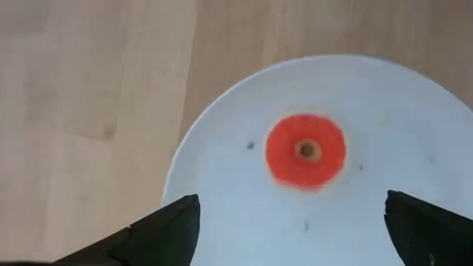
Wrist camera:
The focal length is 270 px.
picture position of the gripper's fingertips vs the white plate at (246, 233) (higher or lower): higher
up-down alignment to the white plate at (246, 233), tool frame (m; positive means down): 0.06
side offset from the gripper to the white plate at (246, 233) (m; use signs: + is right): -0.02
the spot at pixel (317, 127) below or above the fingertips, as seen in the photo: above
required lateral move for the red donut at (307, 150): right
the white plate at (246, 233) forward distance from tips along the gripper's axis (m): 0.05
